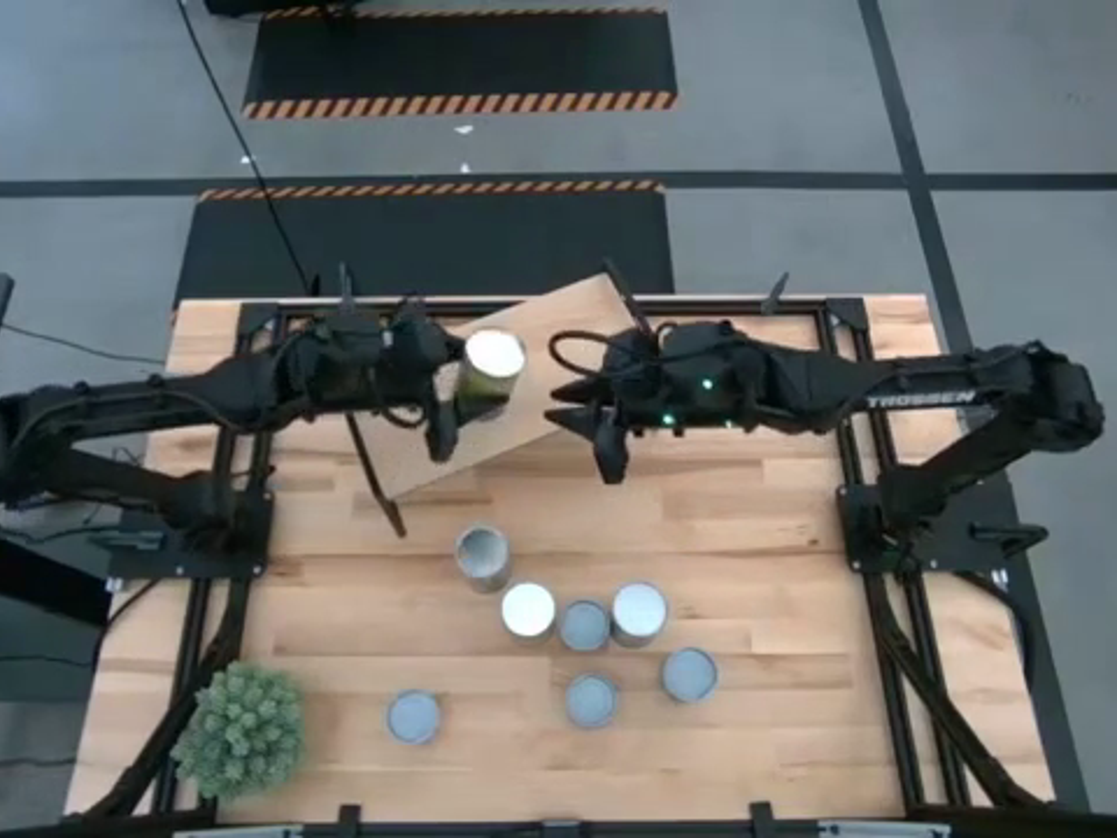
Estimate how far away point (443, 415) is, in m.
0.76
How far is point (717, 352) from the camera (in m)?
0.65
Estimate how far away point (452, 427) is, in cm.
75.5
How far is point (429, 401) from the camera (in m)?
0.79
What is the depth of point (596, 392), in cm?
80.7
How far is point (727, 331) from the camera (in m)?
0.65
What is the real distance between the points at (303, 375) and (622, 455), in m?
0.32
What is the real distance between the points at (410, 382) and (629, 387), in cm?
22.7
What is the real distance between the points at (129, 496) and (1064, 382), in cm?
95.3
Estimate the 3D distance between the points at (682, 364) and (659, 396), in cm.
7.8
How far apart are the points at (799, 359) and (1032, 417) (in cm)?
20.9
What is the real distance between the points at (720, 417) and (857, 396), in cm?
12.5
